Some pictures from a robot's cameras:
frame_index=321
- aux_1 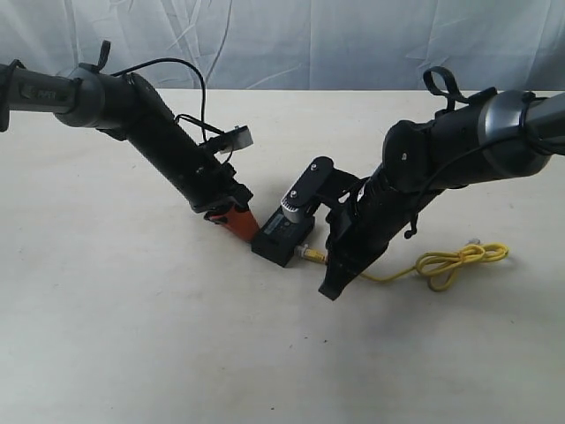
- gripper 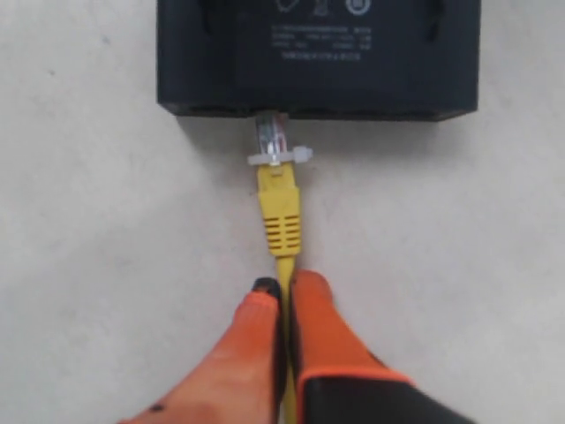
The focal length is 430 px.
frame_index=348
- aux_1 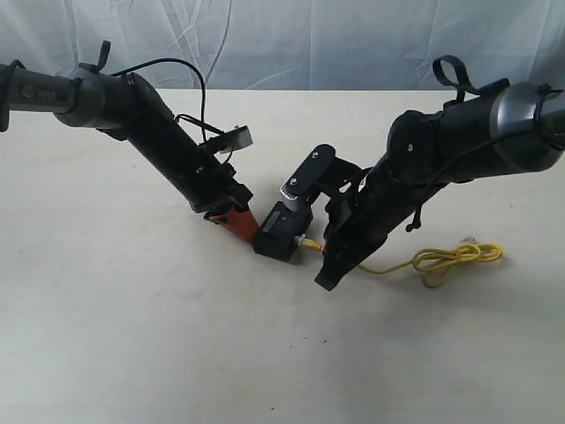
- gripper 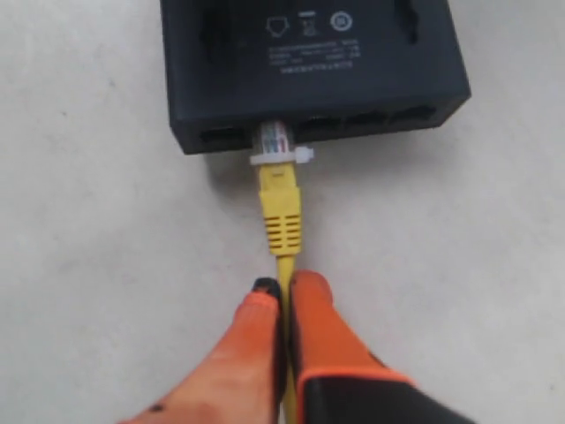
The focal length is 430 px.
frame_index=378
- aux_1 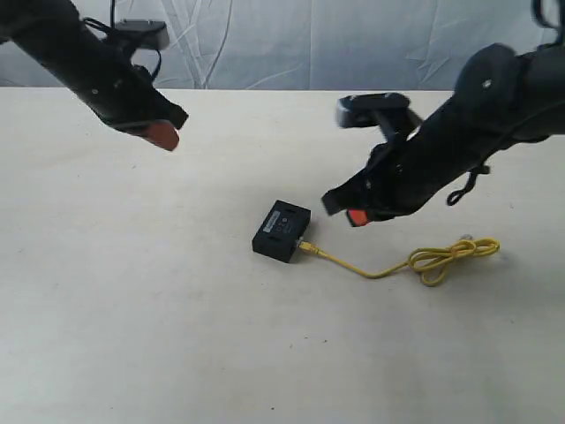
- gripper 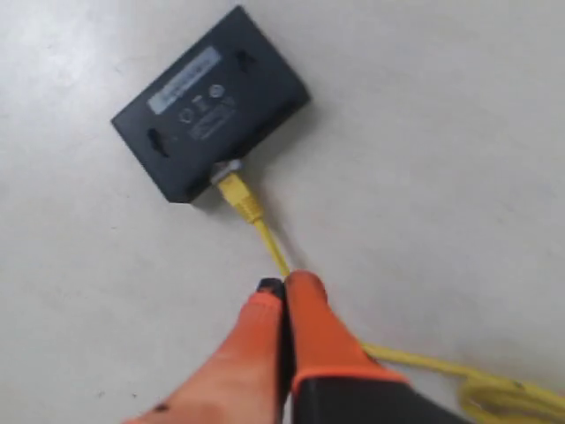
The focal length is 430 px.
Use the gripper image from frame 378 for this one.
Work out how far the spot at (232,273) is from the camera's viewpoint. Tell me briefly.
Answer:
Somewhere near 22.4 cm.
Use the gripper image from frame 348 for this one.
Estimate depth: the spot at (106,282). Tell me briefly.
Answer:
14.7 cm.
